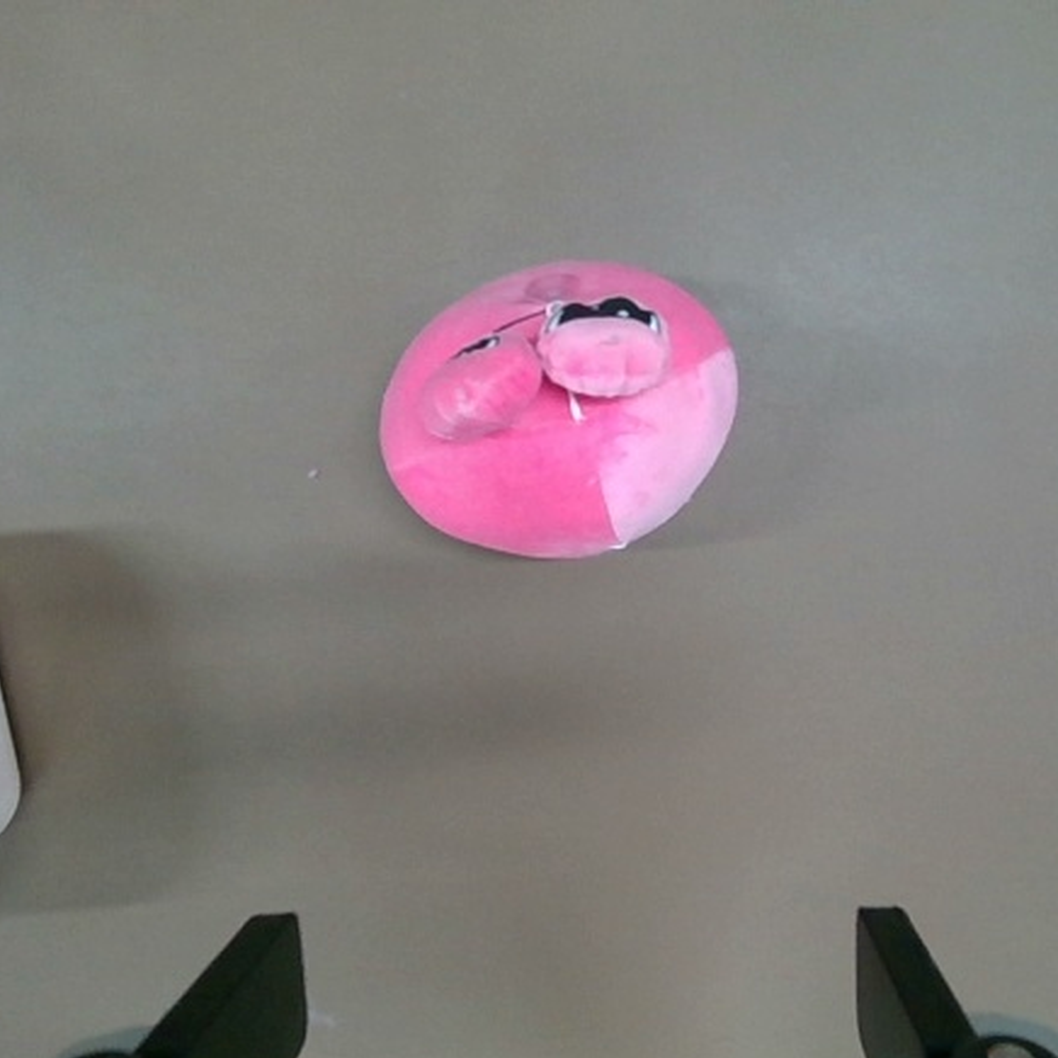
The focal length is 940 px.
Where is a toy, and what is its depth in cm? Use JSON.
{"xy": [559, 411], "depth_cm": 42.3}
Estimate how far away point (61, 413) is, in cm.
57.5
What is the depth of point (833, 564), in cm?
58.6
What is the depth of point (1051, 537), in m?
0.58
